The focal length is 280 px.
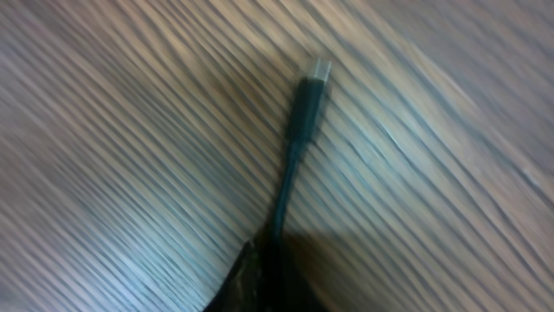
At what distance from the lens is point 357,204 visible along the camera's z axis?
0.10 m

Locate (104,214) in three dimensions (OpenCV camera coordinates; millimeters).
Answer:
(-62, 22, 101)

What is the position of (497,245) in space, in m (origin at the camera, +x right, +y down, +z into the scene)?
(0.077, 0.031, 0.096)

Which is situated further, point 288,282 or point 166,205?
point 166,205

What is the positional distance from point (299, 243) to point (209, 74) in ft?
0.22

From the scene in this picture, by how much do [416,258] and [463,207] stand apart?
0.02 meters

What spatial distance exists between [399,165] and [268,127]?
4.7 cm

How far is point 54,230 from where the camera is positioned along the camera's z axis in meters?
0.10

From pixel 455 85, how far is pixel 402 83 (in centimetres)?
1.8

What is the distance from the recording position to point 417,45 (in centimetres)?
9.5

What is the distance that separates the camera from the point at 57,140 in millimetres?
101

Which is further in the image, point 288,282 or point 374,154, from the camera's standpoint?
point 374,154

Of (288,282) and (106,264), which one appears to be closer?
(288,282)

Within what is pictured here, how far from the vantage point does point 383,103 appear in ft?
0.32

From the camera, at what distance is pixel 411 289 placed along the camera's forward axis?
9.7 centimetres

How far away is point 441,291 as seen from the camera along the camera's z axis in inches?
3.82

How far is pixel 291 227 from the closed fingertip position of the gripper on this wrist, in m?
0.01

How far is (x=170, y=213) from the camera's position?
10.0 cm

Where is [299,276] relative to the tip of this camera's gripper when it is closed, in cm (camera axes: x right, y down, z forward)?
(0.7, -0.5, -2.7)

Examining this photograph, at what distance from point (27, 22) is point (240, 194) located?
0.10 meters

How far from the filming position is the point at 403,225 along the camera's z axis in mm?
97

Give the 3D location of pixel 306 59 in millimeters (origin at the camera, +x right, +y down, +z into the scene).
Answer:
(11, -33, 97)

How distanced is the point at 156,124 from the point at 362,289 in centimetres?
9.3

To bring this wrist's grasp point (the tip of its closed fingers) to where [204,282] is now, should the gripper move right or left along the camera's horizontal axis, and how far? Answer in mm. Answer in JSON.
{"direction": "left", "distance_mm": 25}
